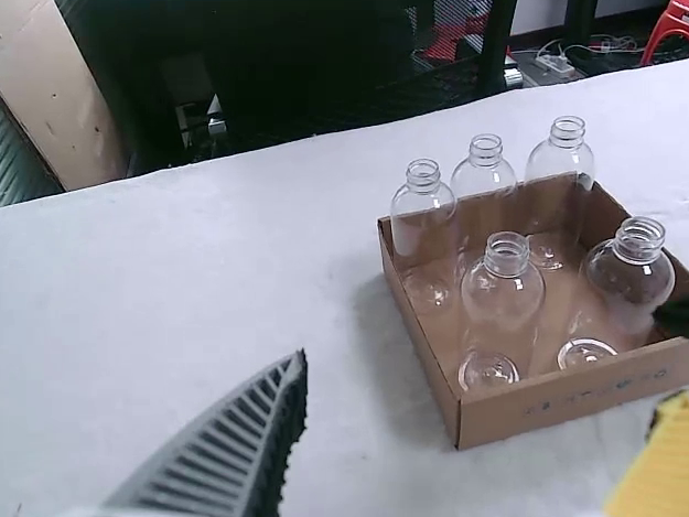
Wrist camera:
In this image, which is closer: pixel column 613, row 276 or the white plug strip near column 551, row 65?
pixel column 613, row 276
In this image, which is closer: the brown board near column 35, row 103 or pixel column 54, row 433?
pixel column 54, row 433
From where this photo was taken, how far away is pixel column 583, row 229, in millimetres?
362 millimetres
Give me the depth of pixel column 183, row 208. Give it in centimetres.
46.9 centimetres
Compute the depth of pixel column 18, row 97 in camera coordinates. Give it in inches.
38.3 inches
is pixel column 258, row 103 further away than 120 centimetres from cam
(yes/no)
no
